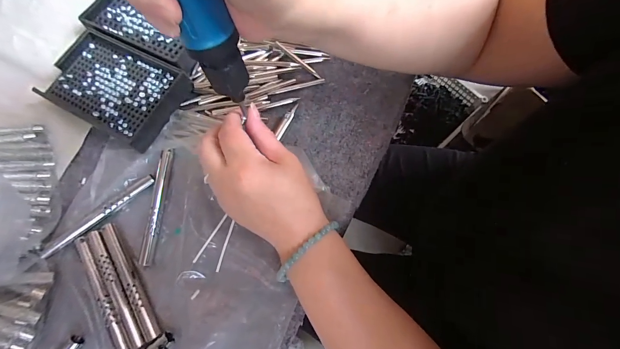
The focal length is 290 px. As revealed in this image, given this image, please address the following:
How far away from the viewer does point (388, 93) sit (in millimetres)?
303

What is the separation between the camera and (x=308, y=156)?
11.12 inches

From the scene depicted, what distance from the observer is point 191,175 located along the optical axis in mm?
273

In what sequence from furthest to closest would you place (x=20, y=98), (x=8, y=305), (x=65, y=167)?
(x=20, y=98) → (x=65, y=167) → (x=8, y=305)

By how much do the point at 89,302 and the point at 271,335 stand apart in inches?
6.30

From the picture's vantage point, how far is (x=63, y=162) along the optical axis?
29.1cm

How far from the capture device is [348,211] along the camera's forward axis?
0.873 feet

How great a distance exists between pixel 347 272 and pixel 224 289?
0.108m

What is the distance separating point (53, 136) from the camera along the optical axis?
30.0 cm

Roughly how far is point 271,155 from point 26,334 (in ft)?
0.811

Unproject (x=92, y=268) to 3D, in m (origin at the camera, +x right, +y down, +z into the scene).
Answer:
(-0.191, 0.083, 0.253)

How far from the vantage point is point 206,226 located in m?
0.255

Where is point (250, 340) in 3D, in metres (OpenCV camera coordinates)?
(-0.048, 0.135, 0.233)

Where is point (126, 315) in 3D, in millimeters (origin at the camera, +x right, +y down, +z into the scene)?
(-152, 117, 239)

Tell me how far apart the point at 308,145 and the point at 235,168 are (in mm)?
106

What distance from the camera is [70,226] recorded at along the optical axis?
265mm

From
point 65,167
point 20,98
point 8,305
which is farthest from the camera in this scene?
point 20,98

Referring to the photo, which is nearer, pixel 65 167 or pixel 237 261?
pixel 237 261

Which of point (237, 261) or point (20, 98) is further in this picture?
point (20, 98)

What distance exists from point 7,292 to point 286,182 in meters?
0.249

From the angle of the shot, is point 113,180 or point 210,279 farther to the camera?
point 113,180

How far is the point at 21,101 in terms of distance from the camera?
0.319 meters

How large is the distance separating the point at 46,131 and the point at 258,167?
0.263 m
